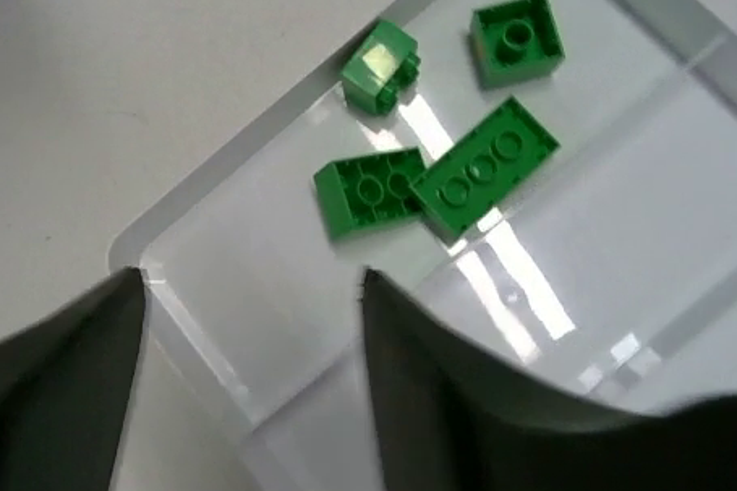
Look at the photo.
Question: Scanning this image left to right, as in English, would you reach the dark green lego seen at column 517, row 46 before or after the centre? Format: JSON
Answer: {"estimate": "after"}

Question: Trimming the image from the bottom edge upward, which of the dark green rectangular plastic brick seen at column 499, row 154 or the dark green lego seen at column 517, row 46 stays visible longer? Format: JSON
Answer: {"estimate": "the dark green lego"}

